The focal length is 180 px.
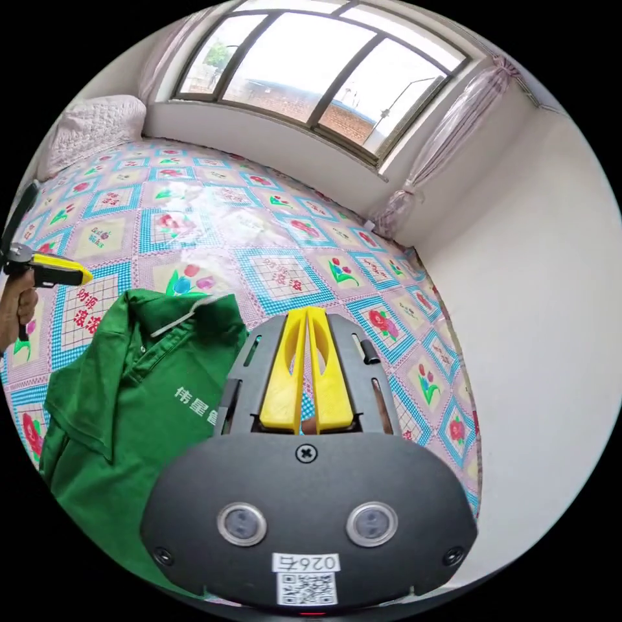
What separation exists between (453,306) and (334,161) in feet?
4.151

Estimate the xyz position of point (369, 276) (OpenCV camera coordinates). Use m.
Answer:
(0.258, -0.175, 0.801)

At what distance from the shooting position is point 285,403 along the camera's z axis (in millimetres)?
65

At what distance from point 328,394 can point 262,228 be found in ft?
2.238

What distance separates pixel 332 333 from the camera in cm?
9.6

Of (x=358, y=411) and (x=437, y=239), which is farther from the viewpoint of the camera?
(x=437, y=239)

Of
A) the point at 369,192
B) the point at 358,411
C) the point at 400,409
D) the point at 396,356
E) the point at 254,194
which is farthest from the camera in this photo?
the point at 369,192

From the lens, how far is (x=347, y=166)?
1.051 m

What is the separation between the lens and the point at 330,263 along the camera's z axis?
0.700 m

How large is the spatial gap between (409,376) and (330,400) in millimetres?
587

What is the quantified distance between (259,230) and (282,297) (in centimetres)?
31.0

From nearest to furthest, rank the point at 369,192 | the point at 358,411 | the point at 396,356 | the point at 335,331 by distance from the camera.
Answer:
1. the point at 358,411
2. the point at 335,331
3. the point at 396,356
4. the point at 369,192

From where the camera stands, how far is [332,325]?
3.95 inches

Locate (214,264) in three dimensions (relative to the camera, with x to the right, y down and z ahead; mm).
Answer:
(-257, -130, 429)

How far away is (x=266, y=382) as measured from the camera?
7.2 centimetres

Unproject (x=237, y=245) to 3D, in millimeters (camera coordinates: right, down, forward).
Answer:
(-230, -208, 506)

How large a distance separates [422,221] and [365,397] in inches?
62.88

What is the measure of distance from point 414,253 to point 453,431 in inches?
54.50

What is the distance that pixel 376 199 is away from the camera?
1191 millimetres

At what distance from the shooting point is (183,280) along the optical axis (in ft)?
1.172

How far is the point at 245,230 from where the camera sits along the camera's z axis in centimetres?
56.8

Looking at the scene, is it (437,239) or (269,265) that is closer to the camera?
(269,265)
